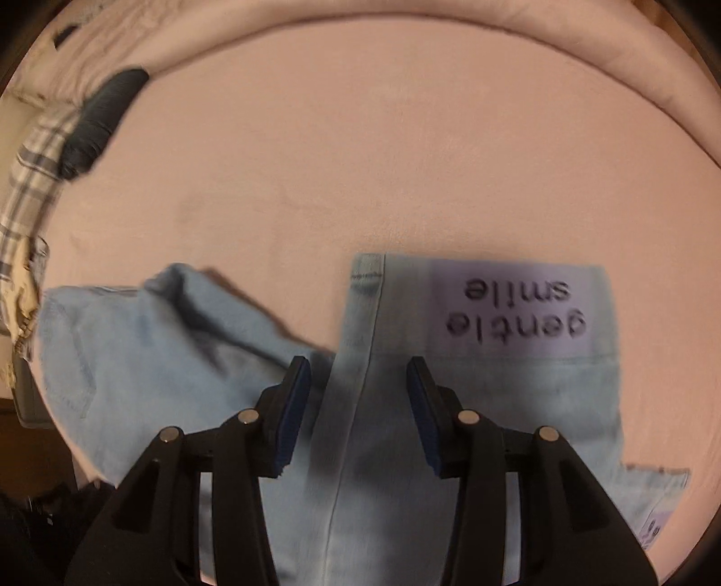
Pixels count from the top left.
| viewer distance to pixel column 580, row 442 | 8.5cm |
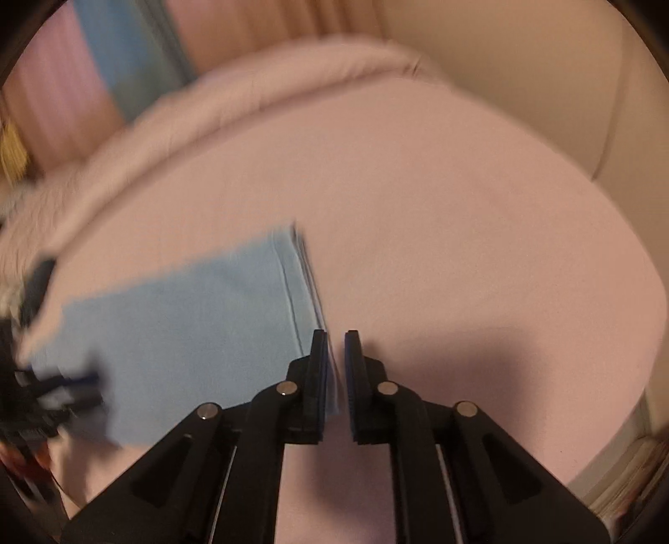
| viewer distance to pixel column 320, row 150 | 29.4cm |
